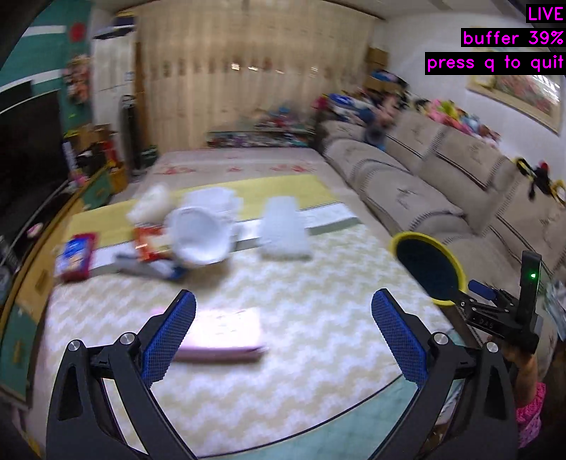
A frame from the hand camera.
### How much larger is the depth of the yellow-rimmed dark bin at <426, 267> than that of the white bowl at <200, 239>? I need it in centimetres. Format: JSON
{"estimate_cm": 21.7}

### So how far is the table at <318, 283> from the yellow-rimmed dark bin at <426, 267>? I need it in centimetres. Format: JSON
{"estimate_cm": 41.3}

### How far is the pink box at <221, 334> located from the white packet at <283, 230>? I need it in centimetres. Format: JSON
{"estimate_cm": 20.3}

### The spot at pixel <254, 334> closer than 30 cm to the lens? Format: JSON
{"estimate": true}

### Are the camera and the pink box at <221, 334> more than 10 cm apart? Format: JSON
{"estimate": true}

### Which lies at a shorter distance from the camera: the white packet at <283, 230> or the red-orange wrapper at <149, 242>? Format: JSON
{"estimate": "red-orange wrapper"}

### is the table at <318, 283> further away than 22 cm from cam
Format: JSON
{"estimate": true}

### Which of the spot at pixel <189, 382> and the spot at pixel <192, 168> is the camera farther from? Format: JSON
{"estimate": "spot at pixel <192, 168>"}

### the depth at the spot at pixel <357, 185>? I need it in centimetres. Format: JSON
{"estimate_cm": 157.7}

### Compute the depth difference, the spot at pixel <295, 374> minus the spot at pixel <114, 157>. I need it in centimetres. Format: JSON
{"estimate_cm": -144.3}

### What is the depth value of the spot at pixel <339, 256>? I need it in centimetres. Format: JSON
{"estimate_cm": 35.3}

